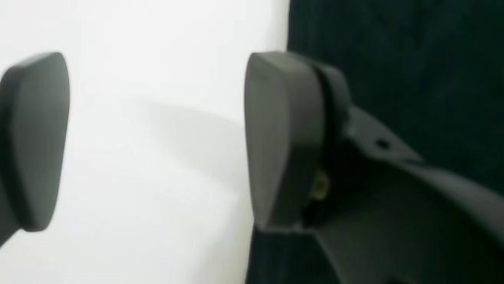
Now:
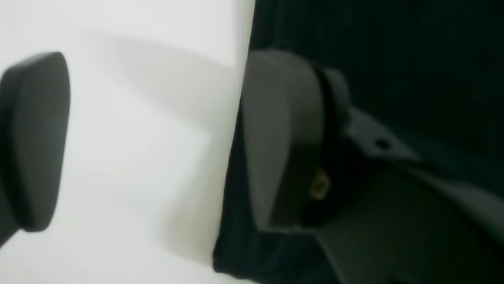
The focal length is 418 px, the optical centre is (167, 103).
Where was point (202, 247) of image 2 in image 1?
out of view
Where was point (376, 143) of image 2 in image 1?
on the gripper
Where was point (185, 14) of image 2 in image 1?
[220, 84]
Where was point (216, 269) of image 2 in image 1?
out of view
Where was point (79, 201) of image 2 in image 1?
[119, 246]
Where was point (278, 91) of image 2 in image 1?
on the gripper
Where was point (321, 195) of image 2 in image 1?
on the gripper
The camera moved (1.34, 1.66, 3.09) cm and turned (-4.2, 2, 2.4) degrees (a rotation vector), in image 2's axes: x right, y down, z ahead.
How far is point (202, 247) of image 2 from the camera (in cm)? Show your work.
Match in image 1: out of view, so can't triangulate
Estimated depth ≈ 22.0 cm
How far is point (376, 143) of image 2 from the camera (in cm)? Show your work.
Match in image 1: it moves with the camera, so can't triangulate
Estimated depth ≈ 8.1 cm
